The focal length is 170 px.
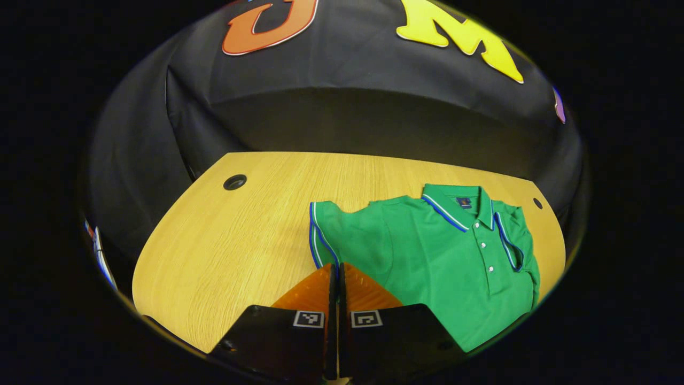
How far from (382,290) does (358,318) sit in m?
0.038

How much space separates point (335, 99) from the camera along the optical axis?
0.283 metres

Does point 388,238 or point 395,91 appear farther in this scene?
point 395,91

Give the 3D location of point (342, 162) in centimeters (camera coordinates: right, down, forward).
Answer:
(0.4, -8.2, 35.6)

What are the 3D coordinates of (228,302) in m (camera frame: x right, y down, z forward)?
(-0.129, 0.137, 0.126)

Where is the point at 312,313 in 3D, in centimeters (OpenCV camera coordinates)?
(-1.4, 6.4, 6.4)

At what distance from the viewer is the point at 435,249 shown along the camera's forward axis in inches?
7.38

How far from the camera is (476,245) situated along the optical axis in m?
0.182

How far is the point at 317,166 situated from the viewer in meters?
0.346

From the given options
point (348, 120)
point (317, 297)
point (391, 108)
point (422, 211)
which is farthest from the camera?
point (348, 120)

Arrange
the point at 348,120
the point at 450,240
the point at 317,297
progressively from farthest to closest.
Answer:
1. the point at 348,120
2. the point at 450,240
3. the point at 317,297

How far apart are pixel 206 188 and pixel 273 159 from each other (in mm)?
176

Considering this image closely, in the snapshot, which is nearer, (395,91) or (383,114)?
(395,91)

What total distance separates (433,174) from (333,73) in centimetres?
31.2

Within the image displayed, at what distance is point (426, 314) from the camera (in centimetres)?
5.6

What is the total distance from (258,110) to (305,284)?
0.393m

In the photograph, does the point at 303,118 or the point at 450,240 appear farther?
the point at 303,118

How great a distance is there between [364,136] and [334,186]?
0.151 meters

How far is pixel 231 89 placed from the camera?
0.260m

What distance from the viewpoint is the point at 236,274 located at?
0.516 feet

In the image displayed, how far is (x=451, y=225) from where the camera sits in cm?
21.7

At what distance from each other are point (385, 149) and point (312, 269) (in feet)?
1.030

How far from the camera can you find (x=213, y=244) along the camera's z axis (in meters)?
0.185
